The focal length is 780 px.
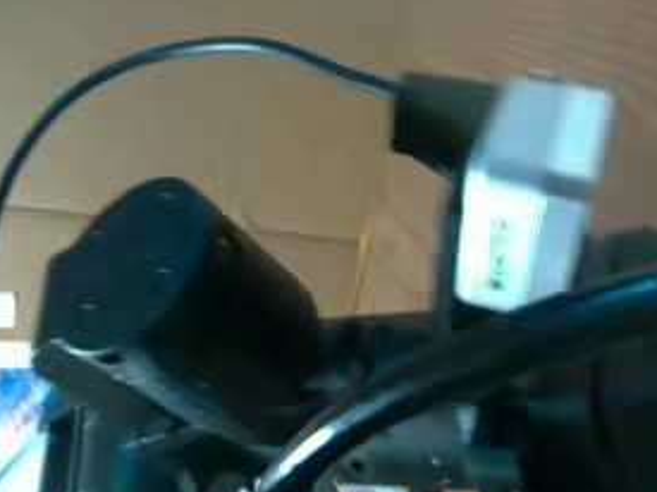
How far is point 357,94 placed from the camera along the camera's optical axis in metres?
1.03

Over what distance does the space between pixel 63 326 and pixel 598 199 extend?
16.95 inches

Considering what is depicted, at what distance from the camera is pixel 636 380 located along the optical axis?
18.7 cm

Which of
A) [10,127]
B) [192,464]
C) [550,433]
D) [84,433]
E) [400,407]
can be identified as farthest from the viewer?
[10,127]

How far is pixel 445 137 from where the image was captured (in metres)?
0.18

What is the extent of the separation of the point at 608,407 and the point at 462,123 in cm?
7.3

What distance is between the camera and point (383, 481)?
0.784 feet

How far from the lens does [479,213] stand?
0.17 m

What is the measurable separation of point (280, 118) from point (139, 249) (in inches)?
32.37

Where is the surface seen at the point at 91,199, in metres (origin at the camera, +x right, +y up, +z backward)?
(-0.315, 0.062, -1.008)

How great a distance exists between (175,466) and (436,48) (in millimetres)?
737

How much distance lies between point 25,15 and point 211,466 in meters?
0.82

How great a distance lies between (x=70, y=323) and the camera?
21.1 centimetres

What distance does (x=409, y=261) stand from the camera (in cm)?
91.5

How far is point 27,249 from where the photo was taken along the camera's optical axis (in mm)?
1010

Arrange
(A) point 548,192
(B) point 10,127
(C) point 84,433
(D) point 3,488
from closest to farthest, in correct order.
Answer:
(A) point 548,192 < (C) point 84,433 < (D) point 3,488 < (B) point 10,127

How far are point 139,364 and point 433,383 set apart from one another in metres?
0.13

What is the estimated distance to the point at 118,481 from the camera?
0.855 feet

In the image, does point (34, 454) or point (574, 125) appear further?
point (34, 454)

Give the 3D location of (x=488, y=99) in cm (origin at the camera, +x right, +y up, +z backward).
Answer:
(3.6, 3.3, -18.0)

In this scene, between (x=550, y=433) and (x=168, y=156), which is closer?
(x=550, y=433)

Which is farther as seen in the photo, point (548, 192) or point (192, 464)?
point (192, 464)

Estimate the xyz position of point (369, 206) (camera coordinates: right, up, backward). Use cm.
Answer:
(5.3, 5.4, -107.9)
